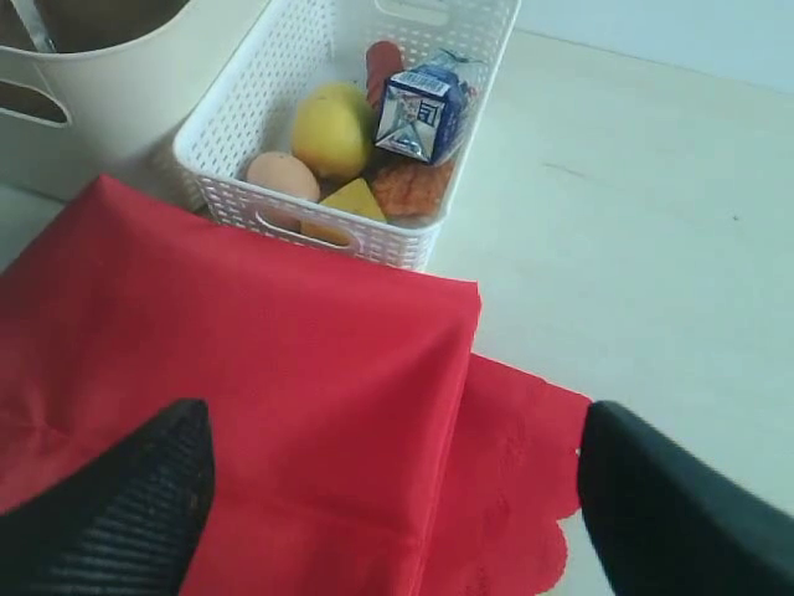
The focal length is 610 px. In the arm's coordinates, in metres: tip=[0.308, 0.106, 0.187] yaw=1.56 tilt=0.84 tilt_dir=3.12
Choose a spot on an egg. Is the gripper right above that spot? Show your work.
Egg: pixel (281, 175)
Where the gripper would land: (380, 532)
Offset right in the image ≈ -0.064 m
Offset up in the image ≈ 0.196 m
Image right, in the arm's axes = (cos(yaw), sin(yaw)) = (cos(1.56), sin(1.56)) = (0.011, 1.000)
Image up, in the arm's axes = (-sin(yaw), cos(yaw)) = (-1.000, 0.011)
Move = offset right * image right + offset up * image up = -0.064 * (0.011, 1.000) + 0.196 * (-1.000, 0.011) = (-0.197, -0.062) m
New position = tip + move = (0.308, 0.106) + (-0.197, -0.062) = (0.111, 0.044) m
Distance to move = sqrt((-0.197)^2 + (-0.062)^2) = 0.207 m
Lined up (within 0.02 m)? 0.207 >= 0.02, so no
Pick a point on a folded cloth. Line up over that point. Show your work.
Folded cloth: pixel (249, 337)
Where the gripper would land: (380, 532)
Offset right in the image ≈ -0.071 m
Offset up in the image ≈ 0.092 m
Image right, in the arm's axes = (cos(yaw), sin(yaw)) = (cos(1.56), sin(1.56)) = (0.011, 1.000)
Image up, in the arm's axes = (-sin(yaw), cos(yaw)) = (-1.000, 0.011)
Move = offset right * image right + offset up * image up = -0.071 * (0.011, 1.000) + 0.092 * (-1.000, 0.011) = (-0.093, -0.070) m
New position = tip + move = (0.308, 0.106) + (-0.093, -0.070) = (0.215, 0.036) m
Distance to move = sqrt((-0.093)^2 + (-0.070)^2) = 0.116 m
Already lined up (within 0.02 m)? 0.116 >= 0.02, so no
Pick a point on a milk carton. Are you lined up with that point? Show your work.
Milk carton: pixel (418, 113)
Where the gripper would land: (380, 532)
Offset right in the image ≈ 0.017 m
Offset up in the image ≈ 0.225 m
Image right, in the arm's axes = (cos(yaw), sin(yaw)) = (cos(1.56), sin(1.56)) = (0.011, 1.000)
Image up, in the arm's axes = (-sin(yaw), cos(yaw)) = (-1.000, 0.011)
Move = offset right * image right + offset up * image up = 0.017 * (0.011, 1.000) + 0.225 * (-1.000, 0.011) = (-0.225, 0.019) m
New position = tip + move = (0.308, 0.106) + (-0.225, 0.019) = (0.083, 0.125) m
Distance to move = sqrt((-0.225)^2 + 0.019^2) = 0.226 m
Lined up (within 0.02 m)? 0.226 >= 0.02, so no
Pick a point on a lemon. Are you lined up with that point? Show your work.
Lemon: pixel (330, 123)
Where the gripper would land: (380, 532)
Offset right in the image ≈ -0.036 m
Offset up in the image ≈ 0.230 m
Image right, in the arm's axes = (cos(yaw), sin(yaw)) = (cos(1.56), sin(1.56)) = (0.011, 1.000)
Image up, in the arm's axes = (-sin(yaw), cos(yaw)) = (-1.000, 0.011)
Move = offset right * image right + offset up * image up = -0.036 * (0.011, 1.000) + 0.230 * (-1.000, 0.011) = (-0.230, -0.033) m
New position = tip + move = (0.308, 0.106) + (-0.230, -0.033) = (0.078, 0.073) m
Distance to move = sqrt((-0.230)^2 + (-0.033)^2) = 0.232 m
Lined up (within 0.02 m)? 0.232 >= 0.02, so no
